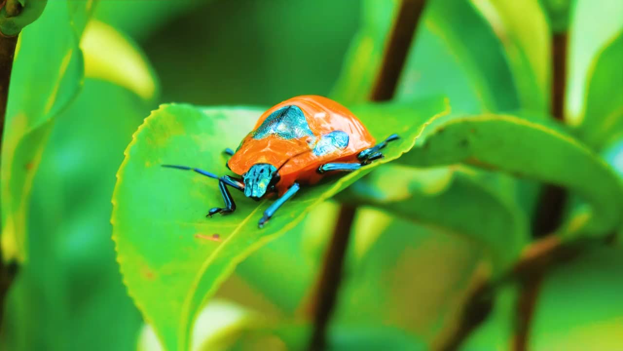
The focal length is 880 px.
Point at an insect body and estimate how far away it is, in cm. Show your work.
Pixel: (294, 151)
Endpoints: (163, 165), (395, 135)
Size in the image = sqrt((395 - 163)^2 + (165 - 135)^2) = 234 px
Physical size ≈ 1.9 cm
Depth = focal length * physical size / size in the image = 880 * 1.9 / 234 = 7.1 cm
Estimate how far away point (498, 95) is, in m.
0.093
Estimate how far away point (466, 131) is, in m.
0.066
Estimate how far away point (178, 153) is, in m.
0.062
